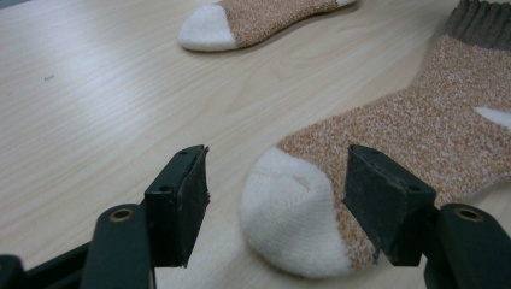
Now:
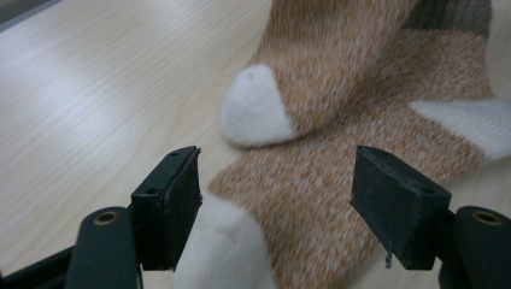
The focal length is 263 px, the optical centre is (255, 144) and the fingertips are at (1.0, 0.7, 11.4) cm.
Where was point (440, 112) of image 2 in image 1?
[505, 119]
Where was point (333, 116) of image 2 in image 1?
[399, 106]
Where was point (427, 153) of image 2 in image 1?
[489, 152]
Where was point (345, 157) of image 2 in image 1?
[409, 142]
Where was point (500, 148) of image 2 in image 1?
out of view
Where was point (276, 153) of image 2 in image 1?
[344, 128]
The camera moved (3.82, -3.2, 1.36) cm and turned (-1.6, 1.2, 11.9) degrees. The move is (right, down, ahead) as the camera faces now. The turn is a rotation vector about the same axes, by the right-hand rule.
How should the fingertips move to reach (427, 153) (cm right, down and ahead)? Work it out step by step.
In image 1: (489, 152)
Lens distortion: small
With the camera's turn undone = (489, 152) rotated by (1.6, -1.2, -11.9) degrees = (476, 98)
Parallax in y = 98 - 153 = -55 px
Pixels from centre = 98 - 144 = -46 px
Depth = (focal length * move down - pixels from centre * move ahead) / parallax = (263 * (-3.2) - (-46) * 1.36) / (-55) = (-841.6 - (-62.56)) / (-55) = -779.04 / (-55) = 14.2 cm
Right of the camera = (x - centre x) * depth / focal length = (427 - 255) * 14.2 / 263 = 9.3 cm
Down from the camera = (y - centre y) * depth / focal length = (153 - 144) * 14.2 / 263 = 0.5 cm
From the fingertips = (right, down, depth) - fingertips = (9.3, 0.5, 14.2) - (1.0, 0.7, 11.4) = (8.3, -0.2, 2.8) cm
If I closed now, would that point be between the fingertips? no
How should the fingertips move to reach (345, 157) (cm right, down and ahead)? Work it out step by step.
In image 1: (409, 142)
Lens distortion: small
With the camera's turn undone = (409, 142) rotated by (1.6, -1.2, -11.9) degrees = (398, 104)
Parallax in x = 398 - 345 = 53 px
Pixels from centre = 398 - 255 = 143 px
Depth = (focal length * move right - pixels from centre * move ahead) / parallax = (263 * 3.82 - 143 * 1.36) / 53 = (1004.66 - 194.48) / 53 = 810.18 / 53 = 15.3 cm
Right of the camera = (x - centre x) * depth / focal length = (345 - 255) * 15.3 / 263 = 5.2 cm
Down from the camera = (y - centre y) * depth / focal length = (157 - 144) * 15.3 / 263 = 0.8 cm
From the fingertips = (right, down, depth) - fingertips = (5.2, 0.8, 15.3) - (1.0, 0.7, 11.4) = (4.2, 0.1, 3.9) cm
If I closed now, would that point be between the fingertips? no
